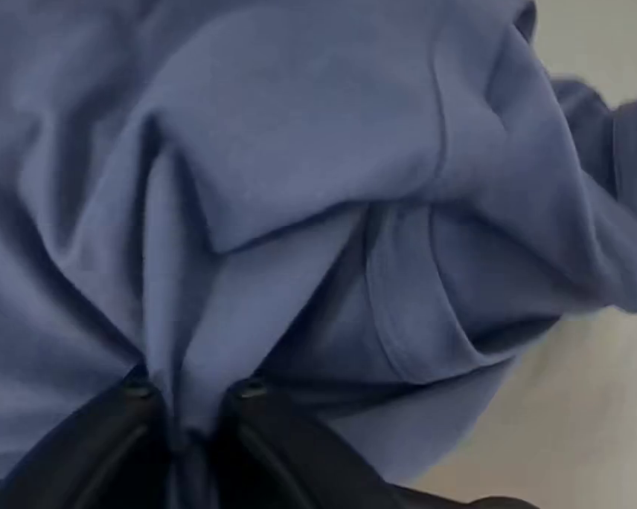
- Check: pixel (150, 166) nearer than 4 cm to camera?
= no
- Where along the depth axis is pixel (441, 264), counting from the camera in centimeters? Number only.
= 11.7
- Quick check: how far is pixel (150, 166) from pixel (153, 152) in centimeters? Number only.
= 0.3
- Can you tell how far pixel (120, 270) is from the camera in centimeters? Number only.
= 8.8
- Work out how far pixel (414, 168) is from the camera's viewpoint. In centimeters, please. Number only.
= 9.9
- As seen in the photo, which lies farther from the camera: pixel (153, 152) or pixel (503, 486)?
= pixel (503, 486)
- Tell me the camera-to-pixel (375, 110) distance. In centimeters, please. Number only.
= 9.5
